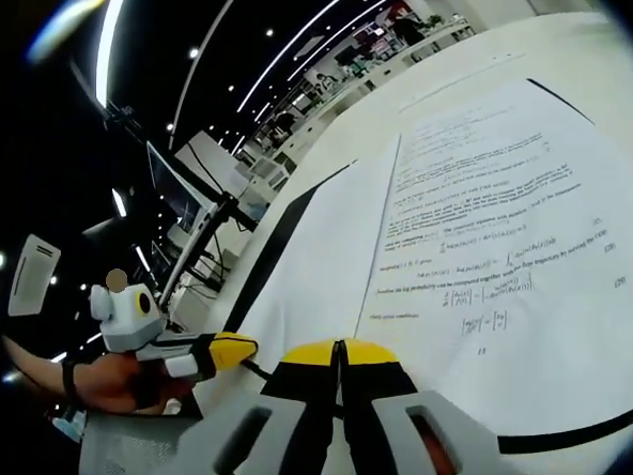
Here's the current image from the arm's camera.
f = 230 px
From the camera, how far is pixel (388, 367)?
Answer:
About 0.076 meters.
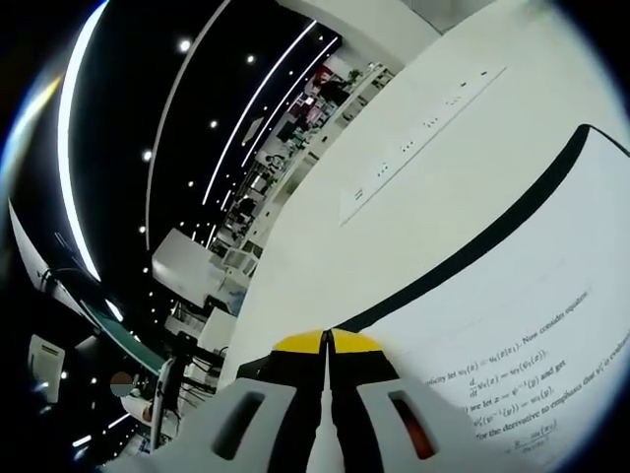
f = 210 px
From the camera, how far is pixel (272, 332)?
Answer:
About 0.249 meters.
